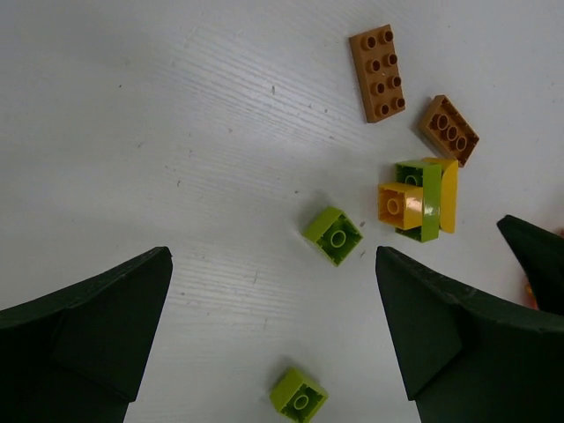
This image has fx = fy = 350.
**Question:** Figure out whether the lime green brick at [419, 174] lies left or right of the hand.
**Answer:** Right, I think.

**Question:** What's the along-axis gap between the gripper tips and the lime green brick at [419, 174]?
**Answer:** Roughly 4.6 inches.

